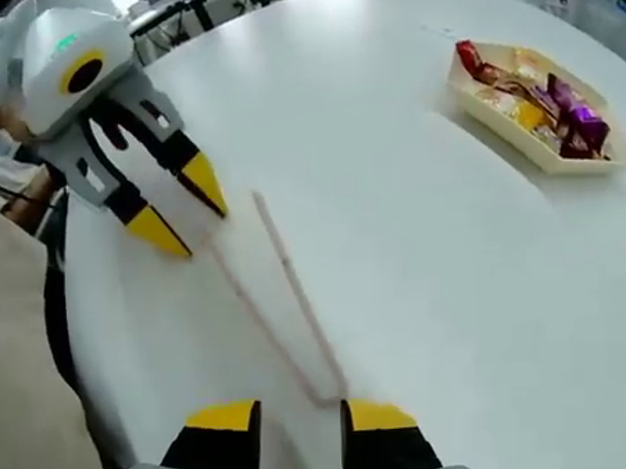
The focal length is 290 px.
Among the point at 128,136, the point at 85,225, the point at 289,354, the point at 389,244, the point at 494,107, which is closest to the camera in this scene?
the point at 289,354

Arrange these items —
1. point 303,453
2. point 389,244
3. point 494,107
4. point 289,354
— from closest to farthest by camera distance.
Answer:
point 303,453, point 289,354, point 389,244, point 494,107

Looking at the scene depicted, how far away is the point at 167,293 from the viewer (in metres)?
0.187

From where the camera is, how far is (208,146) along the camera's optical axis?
266 millimetres

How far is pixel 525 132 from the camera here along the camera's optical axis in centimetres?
16.6

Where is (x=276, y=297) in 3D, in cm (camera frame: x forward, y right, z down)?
(16.9, -2.1, 3.7)

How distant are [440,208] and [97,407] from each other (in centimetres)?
28.7

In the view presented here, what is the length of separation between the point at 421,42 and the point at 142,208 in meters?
0.383

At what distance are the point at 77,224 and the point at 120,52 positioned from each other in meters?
0.248

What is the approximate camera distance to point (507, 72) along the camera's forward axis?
8.78 inches

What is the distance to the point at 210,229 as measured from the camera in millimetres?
208

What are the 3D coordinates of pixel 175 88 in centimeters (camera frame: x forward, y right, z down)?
(38.4, -20.9, -23.5)

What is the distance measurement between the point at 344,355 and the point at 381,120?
0.626ft

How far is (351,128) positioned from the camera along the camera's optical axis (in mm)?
235

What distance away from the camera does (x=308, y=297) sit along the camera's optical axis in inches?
6.51

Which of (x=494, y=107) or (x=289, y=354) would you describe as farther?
(x=494, y=107)

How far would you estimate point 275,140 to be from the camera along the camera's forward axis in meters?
0.246

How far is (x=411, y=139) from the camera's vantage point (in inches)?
8.52

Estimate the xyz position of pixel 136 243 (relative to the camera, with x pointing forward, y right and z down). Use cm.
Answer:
(22.0, -15.1, 0.5)

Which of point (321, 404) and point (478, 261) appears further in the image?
point (478, 261)

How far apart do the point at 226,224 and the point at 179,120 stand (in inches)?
3.26

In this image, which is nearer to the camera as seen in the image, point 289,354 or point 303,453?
point 303,453

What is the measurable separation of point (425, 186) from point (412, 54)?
8.70 inches
